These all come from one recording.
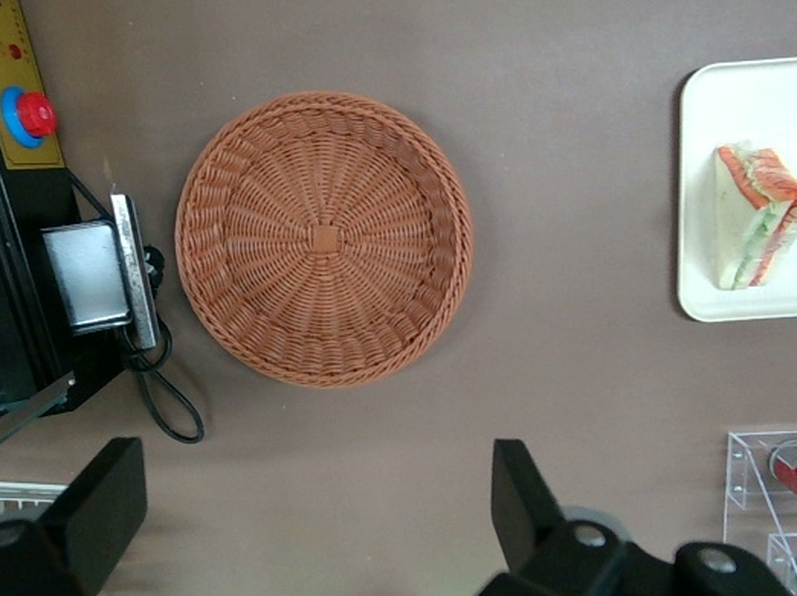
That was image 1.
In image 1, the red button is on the left.
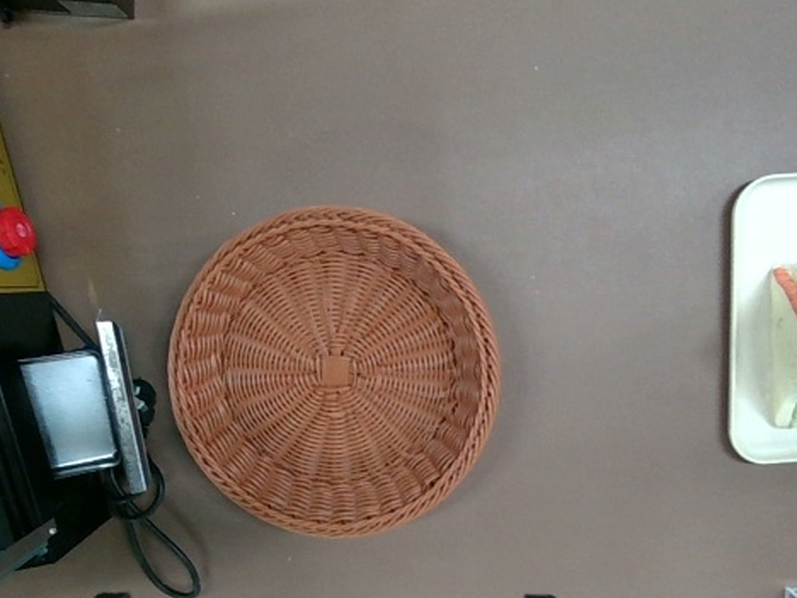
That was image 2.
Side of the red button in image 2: left.
